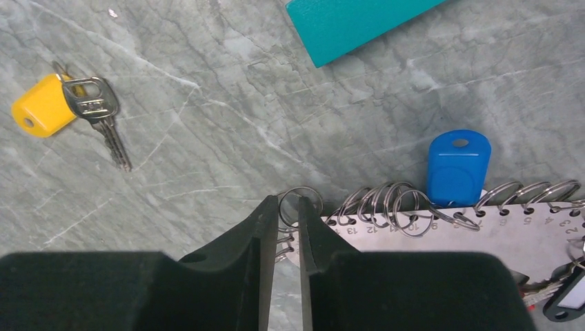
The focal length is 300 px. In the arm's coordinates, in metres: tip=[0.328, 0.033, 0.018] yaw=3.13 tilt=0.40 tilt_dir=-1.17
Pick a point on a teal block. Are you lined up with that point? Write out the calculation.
Teal block: pixel (338, 24)
Going straight down, the gripper lands at: (290, 188)
Gap right in the image: about 0.021 m
Gap up in the image: about 0.080 m
Image right, in the arm's axes = (cos(yaw), sin(yaw)) = (cos(3.13), sin(3.13)) = (-1.000, 0.012)
Image up, in the arm's axes = (-sin(yaw), cos(yaw)) = (-0.012, -1.000)
Move = gap right * image right + gap up * image up = 0.021 * (-1.000, 0.012) + 0.080 * (-0.012, -1.000) = (-0.022, -0.080) m
Goal = tip + move = (0.328, 0.033) + (-0.022, -0.080) = (0.306, -0.047) m
Length of the move = sqrt((-0.022)^2 + (-0.080)^2) = 0.083 m
Lined up (within 0.02 m)? 0.083 >= 0.02, so no
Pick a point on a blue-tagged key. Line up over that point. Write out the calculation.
Blue-tagged key: pixel (459, 149)
Going straight down, the gripper lands at: (290, 188)
Gap right in the image: about 0.074 m
Gap up in the image: about 0.034 m
Image right, in the arm's axes = (cos(yaw), sin(yaw)) = (cos(3.13), sin(3.13)) = (-1.000, 0.012)
Image up, in the arm's axes = (-sin(yaw), cos(yaw)) = (-0.012, -1.000)
Move = gap right * image right + gap up * image up = 0.074 * (-1.000, 0.012) + 0.034 * (-0.012, -1.000) = (-0.074, -0.033) m
Goal = tip + move = (0.328, 0.033) + (-0.074, -0.033) = (0.254, 0.000) m
Length of the move = sqrt((-0.074)^2 + (-0.033)^2) = 0.081 m
Lined up already (within 0.02 m)? 0.081 >= 0.02, so no
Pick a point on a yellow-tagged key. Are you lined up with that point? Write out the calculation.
Yellow-tagged key: pixel (41, 112)
Going straight down, the gripper lands at: (290, 188)
Gap right in the image: about -0.132 m
Gap up in the image: about 0.036 m
Image right, in the arm's axes = (cos(yaw), sin(yaw)) = (cos(3.13), sin(3.13)) = (-1.000, 0.012)
Image up, in the arm's axes = (-sin(yaw), cos(yaw)) = (-0.012, -1.000)
Move = gap right * image right + gap up * image up = -0.132 * (-1.000, 0.012) + 0.036 * (-0.012, -1.000) = (0.132, -0.038) m
Goal = tip + move = (0.328, 0.033) + (0.132, -0.038) = (0.460, -0.005) m
Length of the move = sqrt(0.132^2 + (-0.038)^2) = 0.137 m
Lined up (within 0.02 m)? 0.137 >= 0.02, so no
